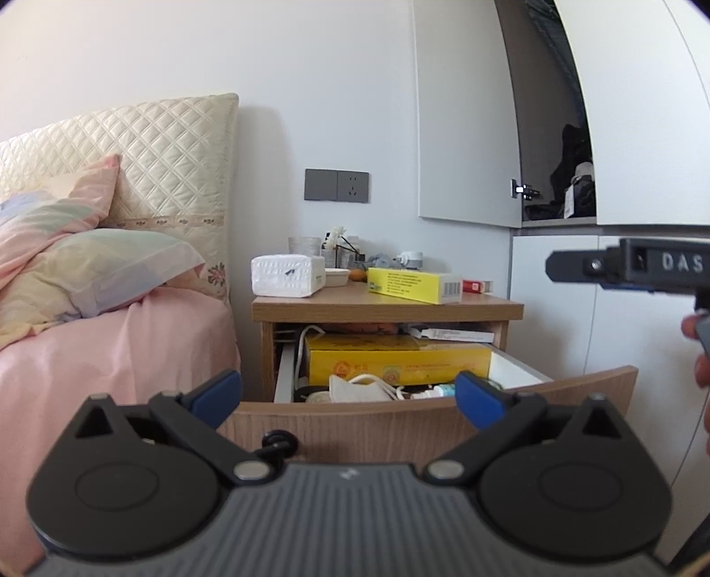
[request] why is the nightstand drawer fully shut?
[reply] It isn't shut, the drawer is pulled open with things visible inside.
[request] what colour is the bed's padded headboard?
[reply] cream / off-white
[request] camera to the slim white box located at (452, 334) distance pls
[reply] approx. 49.1cm
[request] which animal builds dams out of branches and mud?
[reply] the beaver
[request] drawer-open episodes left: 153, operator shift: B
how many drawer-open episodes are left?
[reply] There are 153 drawer-open episodes left.
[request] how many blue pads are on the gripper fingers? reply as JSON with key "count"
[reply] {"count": 2}
